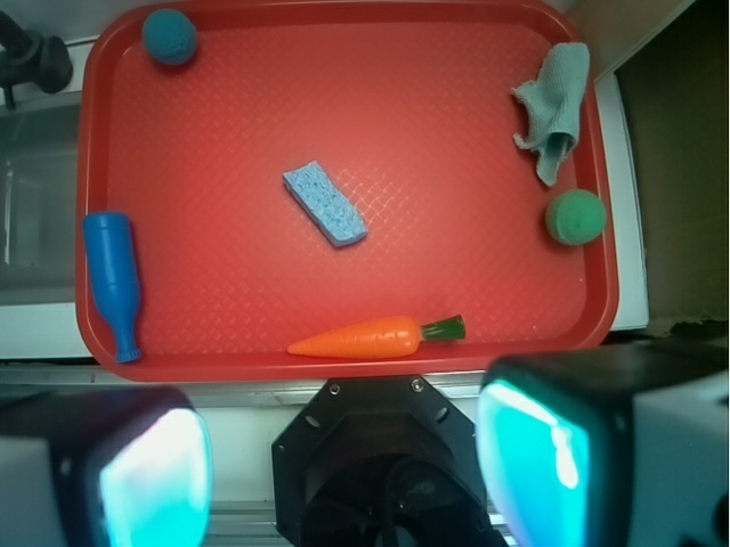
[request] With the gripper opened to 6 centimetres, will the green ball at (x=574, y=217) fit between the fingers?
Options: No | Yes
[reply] Yes
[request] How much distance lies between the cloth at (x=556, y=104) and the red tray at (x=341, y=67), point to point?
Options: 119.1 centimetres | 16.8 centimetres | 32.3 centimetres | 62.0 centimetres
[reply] 16.8 centimetres
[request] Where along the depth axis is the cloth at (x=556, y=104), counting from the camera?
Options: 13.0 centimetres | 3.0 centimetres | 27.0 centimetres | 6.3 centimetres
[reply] 27.0 centimetres
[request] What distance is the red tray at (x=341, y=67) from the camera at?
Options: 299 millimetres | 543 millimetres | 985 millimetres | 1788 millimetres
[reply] 299 millimetres
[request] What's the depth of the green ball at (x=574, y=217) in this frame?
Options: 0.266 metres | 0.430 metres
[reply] 0.266 metres
